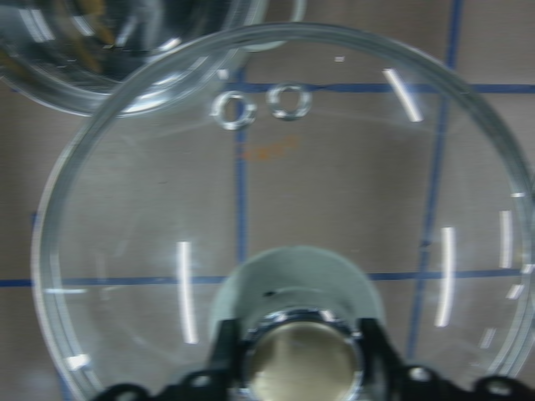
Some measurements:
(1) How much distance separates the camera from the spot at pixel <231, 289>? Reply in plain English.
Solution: The spot at pixel <231, 289> is at a depth of 156 mm.
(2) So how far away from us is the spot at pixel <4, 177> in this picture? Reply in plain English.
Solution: Relative to the camera, the spot at pixel <4, 177> sits at a depth of 448 mm.
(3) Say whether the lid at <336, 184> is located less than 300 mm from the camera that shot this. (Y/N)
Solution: N.
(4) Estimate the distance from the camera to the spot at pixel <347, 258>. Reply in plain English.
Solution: The spot at pixel <347, 258> sits 497 mm from the camera.
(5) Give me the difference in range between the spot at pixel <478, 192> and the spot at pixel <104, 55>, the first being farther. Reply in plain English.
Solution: The camera's distance to the spot at pixel <478, 192> is greater than its distance to the spot at pixel <104, 55> by 80 mm.
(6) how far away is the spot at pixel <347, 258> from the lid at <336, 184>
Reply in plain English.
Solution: The straight-line distance between the lid at <336, 184> and the spot at pixel <347, 258> is 100 mm.
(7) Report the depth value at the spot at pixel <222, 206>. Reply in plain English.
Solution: The distance from the camera to the spot at pixel <222, 206> is 433 mm.
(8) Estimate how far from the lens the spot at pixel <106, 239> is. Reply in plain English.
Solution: From where the picture was taken, the spot at pixel <106, 239> is about 422 mm away.
